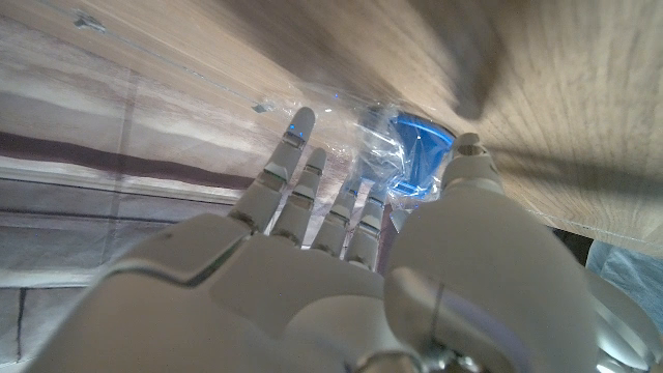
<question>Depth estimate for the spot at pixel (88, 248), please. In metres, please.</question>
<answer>roughly 0.434 metres</answer>
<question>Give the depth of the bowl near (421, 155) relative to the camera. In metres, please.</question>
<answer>roughly 0.152 metres</answer>
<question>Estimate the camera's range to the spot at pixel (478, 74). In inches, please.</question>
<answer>roughly 3.6 inches</answer>
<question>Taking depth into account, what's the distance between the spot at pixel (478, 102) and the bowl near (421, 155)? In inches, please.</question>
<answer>roughly 1.8 inches</answer>
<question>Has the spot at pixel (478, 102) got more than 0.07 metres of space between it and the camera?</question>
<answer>yes</answer>
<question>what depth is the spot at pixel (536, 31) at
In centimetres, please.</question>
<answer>roughly 6.4 centimetres</answer>
